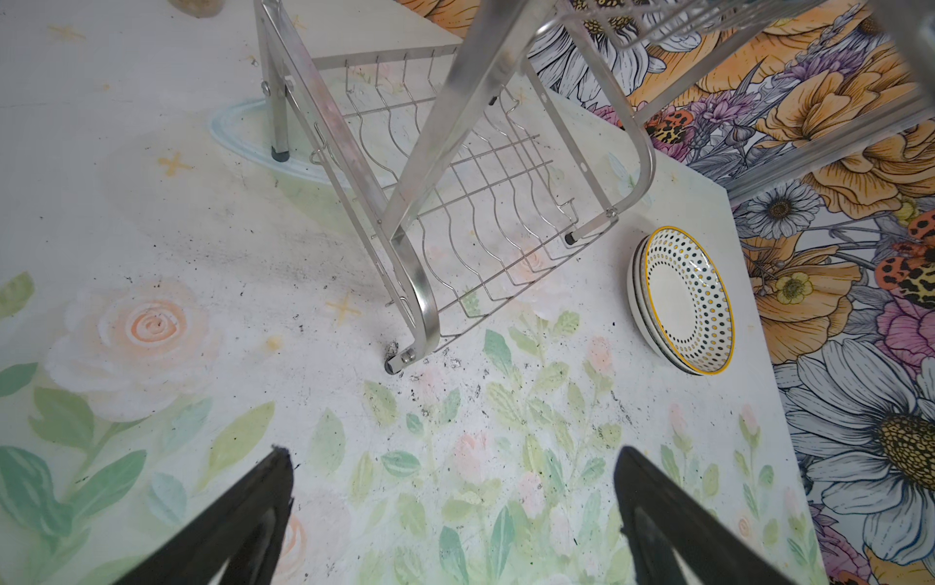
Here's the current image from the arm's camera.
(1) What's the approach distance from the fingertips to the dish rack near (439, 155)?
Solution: 7 cm in the pointing direction.
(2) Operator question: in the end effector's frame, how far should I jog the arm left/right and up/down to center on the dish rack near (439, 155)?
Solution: Move the gripper 1 cm left and 7 cm up.
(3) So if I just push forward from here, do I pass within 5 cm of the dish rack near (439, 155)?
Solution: no
